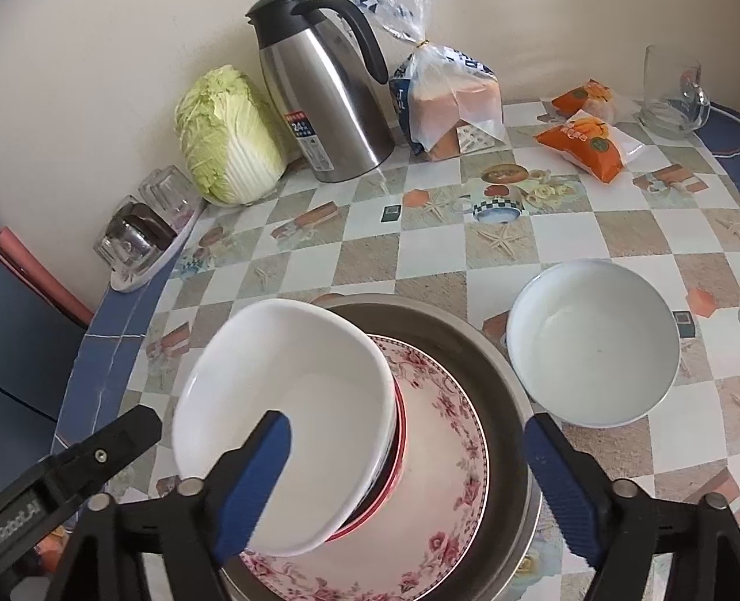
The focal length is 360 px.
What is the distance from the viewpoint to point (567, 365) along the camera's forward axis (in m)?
0.210

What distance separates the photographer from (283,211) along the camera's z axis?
0.472 meters

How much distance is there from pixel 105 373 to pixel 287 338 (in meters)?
0.488

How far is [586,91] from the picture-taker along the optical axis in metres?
0.344

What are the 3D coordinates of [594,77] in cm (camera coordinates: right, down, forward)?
(32.9, -35.1, 37.8)

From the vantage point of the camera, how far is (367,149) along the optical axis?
17.22 inches

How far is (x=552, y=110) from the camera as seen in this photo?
0.404 meters

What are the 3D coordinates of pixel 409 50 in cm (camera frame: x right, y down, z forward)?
(4.0, -30.8, 35.2)

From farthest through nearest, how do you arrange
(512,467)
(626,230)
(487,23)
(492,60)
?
(492,60) → (487,23) → (626,230) → (512,467)

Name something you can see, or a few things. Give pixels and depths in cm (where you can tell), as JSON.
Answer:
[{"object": "steel thermos jug", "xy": [324, 91], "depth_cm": 36.9}, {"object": "pink-flowered plate", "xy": [450, 464], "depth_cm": 18.7}, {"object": "white bowl", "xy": [294, 402], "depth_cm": 17.2}, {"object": "napa cabbage", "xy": [228, 135], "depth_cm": 40.4}, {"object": "glass jug", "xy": [674, 98]}, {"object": "steel plate", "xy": [504, 390], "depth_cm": 17.9}]

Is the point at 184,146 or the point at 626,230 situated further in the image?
the point at 184,146

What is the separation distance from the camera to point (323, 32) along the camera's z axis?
1.070ft

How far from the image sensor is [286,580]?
162 mm

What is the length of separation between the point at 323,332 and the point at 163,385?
0.327 m

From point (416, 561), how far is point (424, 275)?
9.26 inches

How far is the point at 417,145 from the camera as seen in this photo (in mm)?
398

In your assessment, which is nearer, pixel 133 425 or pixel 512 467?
pixel 133 425

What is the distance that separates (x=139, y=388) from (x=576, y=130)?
61.6cm
